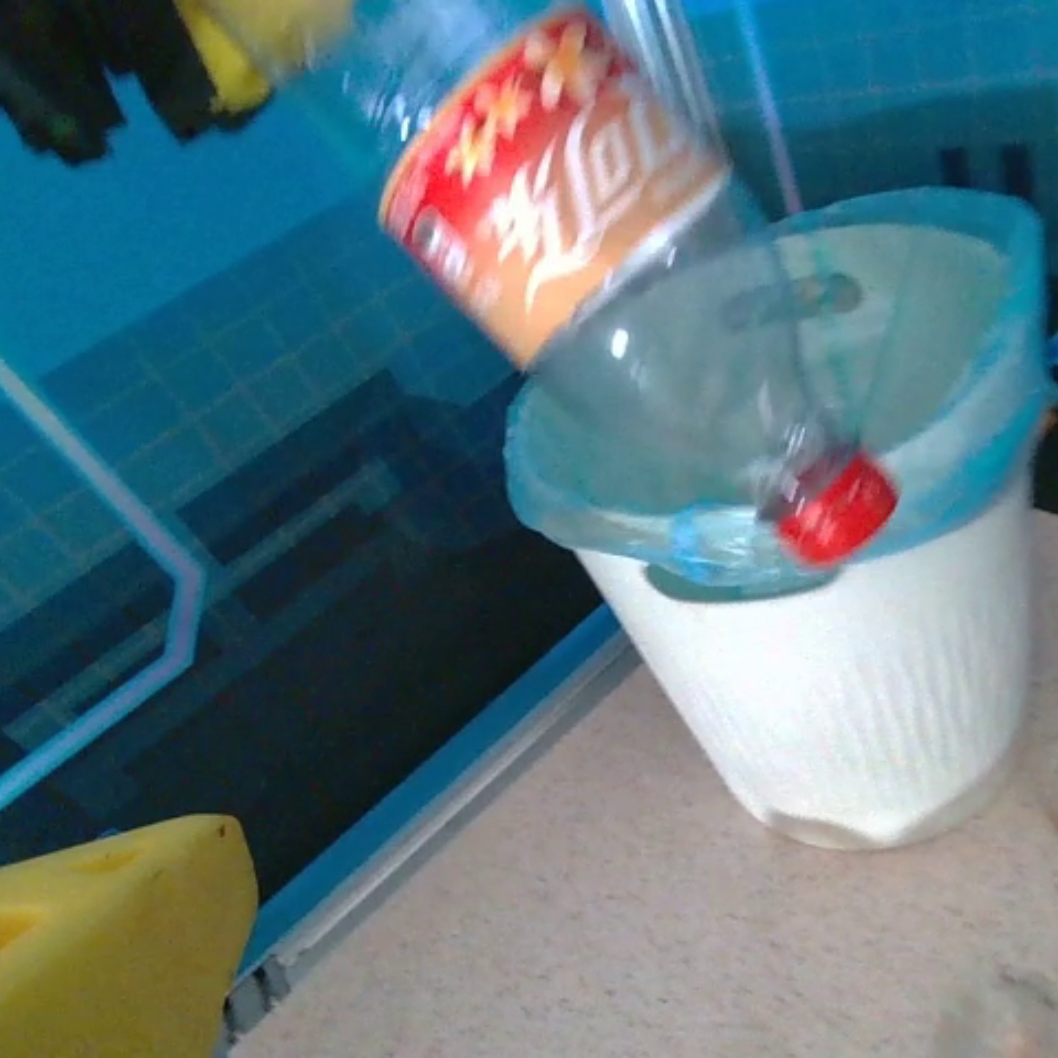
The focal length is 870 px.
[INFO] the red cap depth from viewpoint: 20.3 cm
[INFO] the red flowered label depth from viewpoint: 16.8 cm
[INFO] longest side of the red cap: 2.8 cm
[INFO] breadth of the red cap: 1.6 cm
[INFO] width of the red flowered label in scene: 5.8 cm
